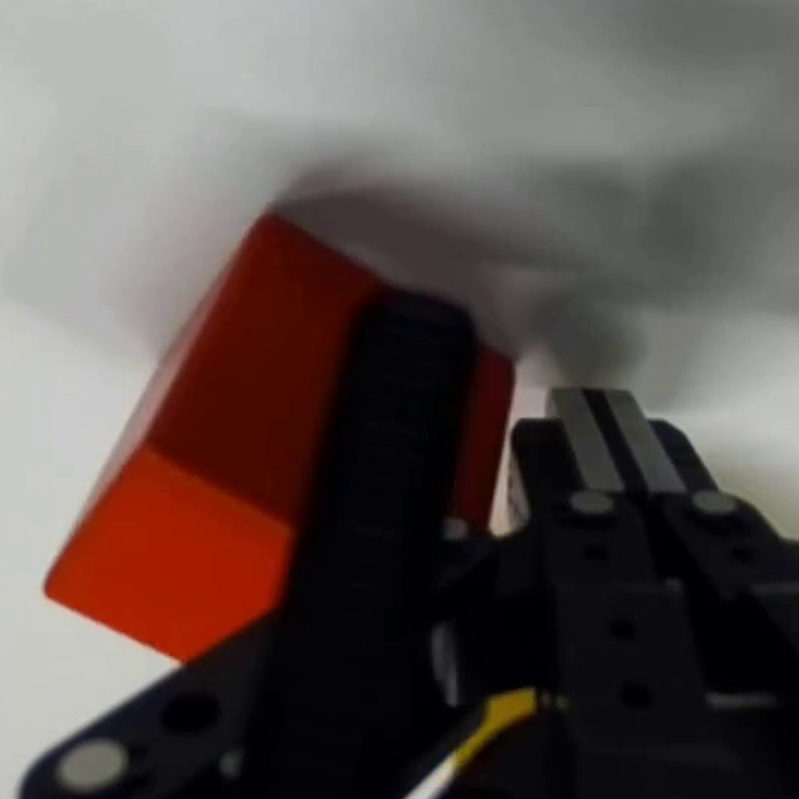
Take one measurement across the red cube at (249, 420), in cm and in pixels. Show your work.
Physical span ~ 6.8 cm
Edge pixels: (136, 638), (337, 252)
Span in pixels = sqrt((337 - 136)**2 + (638 - 252)**2) = 435 px
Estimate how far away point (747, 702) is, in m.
0.098
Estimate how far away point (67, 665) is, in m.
0.296
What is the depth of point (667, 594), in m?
0.099
